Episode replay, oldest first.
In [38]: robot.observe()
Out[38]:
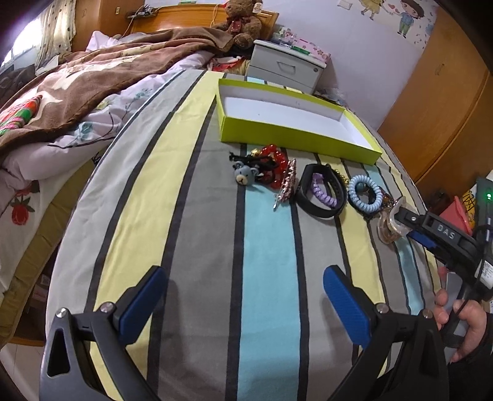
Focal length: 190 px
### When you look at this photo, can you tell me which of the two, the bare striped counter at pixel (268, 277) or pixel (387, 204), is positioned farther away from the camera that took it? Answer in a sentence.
Of the bare striped counter at pixel (268, 277) and pixel (387, 204), the one farther from the camera is pixel (387, 204).

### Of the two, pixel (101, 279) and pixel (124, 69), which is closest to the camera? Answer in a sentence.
Weighing pixel (101, 279) against pixel (124, 69) for camera distance, the nearer is pixel (101, 279).

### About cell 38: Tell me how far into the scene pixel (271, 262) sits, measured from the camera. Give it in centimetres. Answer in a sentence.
The distance between the lens and pixel (271, 262) is 14.2 cm.

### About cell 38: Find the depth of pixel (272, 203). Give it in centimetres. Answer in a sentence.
The estimated depth of pixel (272, 203) from the camera is 17.6 cm.

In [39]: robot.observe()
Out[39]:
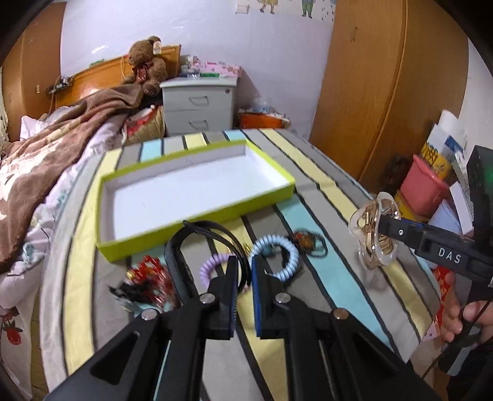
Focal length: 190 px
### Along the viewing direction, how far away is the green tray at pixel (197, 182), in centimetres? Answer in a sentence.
The depth of the green tray at pixel (197, 182) is 29.5 cm.

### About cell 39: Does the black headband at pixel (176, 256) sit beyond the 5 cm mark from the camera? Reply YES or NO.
YES

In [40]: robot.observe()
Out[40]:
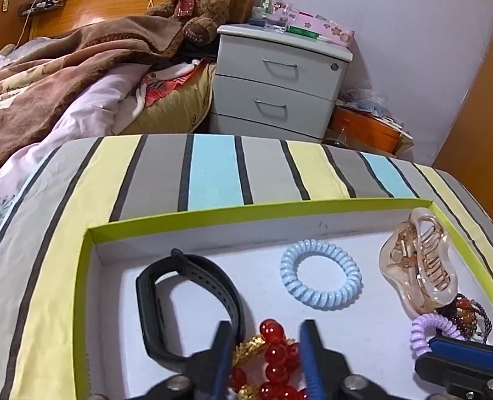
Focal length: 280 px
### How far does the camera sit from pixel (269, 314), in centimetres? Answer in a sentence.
The distance between the lens and pixel (269, 314) is 14.9 cm.

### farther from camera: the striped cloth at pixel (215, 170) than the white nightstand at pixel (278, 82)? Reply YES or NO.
NO

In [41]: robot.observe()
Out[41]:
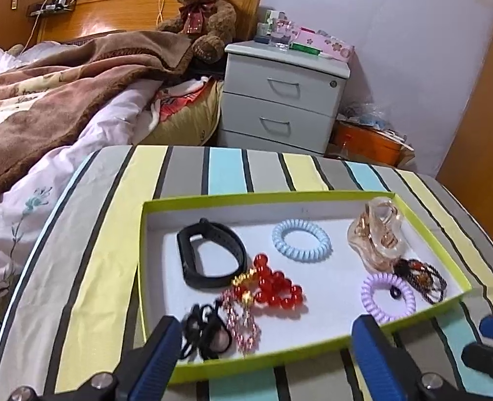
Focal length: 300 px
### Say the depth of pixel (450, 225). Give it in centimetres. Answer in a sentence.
The camera is separated from pixel (450, 225) by 36.1 cm.

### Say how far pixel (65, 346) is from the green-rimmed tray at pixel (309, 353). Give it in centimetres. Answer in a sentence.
Pixel (65, 346) and the green-rimmed tray at pixel (309, 353) sit about 16.9 cm from each other.

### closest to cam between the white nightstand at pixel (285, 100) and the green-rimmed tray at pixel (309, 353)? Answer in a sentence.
Of the green-rimmed tray at pixel (309, 353) and the white nightstand at pixel (285, 100), the one nearer the lens is the green-rimmed tray.

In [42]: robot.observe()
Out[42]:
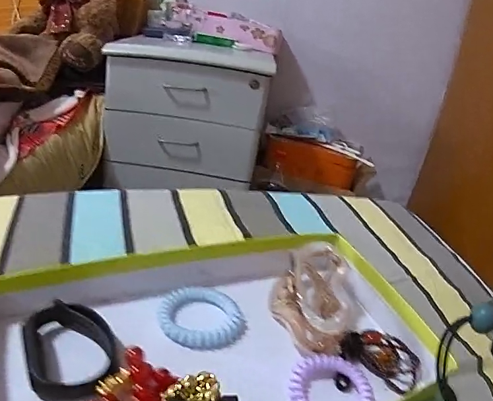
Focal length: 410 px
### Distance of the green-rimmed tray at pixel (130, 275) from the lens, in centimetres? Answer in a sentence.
The distance from the camera to the green-rimmed tray at pixel (130, 275) is 25.6 cm.

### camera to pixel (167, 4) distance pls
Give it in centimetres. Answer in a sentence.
Looking through the camera, pixel (167, 4) is about 117.6 cm away.

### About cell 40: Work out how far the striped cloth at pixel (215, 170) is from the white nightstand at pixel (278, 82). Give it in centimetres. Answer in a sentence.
The estimated distance from the white nightstand at pixel (278, 82) to the striped cloth at pixel (215, 170) is 66.9 cm.

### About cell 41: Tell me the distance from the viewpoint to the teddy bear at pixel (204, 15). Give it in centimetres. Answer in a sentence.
The z-distance from the camera to the teddy bear at pixel (204, 15) is 97.5 cm.

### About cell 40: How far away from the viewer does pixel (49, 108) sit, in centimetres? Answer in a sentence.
The range from the camera to pixel (49, 108) is 47.2 cm.

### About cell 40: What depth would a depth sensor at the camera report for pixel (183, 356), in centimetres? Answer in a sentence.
The photo places pixel (183, 356) at a depth of 12.4 cm.

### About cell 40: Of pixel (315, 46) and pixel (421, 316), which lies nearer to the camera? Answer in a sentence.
Depth-wise, of pixel (315, 46) and pixel (421, 316), the nearer is pixel (421, 316).

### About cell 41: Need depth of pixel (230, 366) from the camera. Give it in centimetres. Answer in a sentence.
The camera sees pixel (230, 366) at a depth of 15.3 cm.

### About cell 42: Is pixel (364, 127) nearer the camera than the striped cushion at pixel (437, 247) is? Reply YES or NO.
NO

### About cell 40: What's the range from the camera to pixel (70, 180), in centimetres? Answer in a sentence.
Pixel (70, 180) has a depth from the camera of 22.4 cm.

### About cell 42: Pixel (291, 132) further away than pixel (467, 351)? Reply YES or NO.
YES

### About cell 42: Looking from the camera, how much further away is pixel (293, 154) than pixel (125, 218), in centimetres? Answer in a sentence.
The camera's distance to pixel (293, 154) is greater than its distance to pixel (125, 218) by 87.8 cm.

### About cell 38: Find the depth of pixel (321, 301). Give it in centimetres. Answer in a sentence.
The range from the camera to pixel (321, 301) is 13.1 cm.

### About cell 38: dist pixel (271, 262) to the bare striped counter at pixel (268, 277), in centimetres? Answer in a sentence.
The distance from pixel (271, 262) to the bare striped counter at pixel (268, 277) is 1.2 cm.

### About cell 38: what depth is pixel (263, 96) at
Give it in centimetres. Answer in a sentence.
Along the camera's viewing axis, pixel (263, 96) is 29.9 cm out.

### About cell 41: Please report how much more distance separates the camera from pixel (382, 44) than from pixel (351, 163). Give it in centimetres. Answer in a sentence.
Depth-wise, pixel (382, 44) exceeds pixel (351, 163) by 66.8 cm.

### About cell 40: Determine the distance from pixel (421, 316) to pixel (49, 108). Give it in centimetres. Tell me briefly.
Straight-line distance, pixel (421, 316) to pixel (49, 108): 68.3 cm.

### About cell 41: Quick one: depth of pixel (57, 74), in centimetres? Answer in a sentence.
The depth of pixel (57, 74) is 80.4 cm.

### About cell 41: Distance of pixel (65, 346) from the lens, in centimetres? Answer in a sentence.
In camera coordinates, pixel (65, 346) has a depth of 16.3 cm.

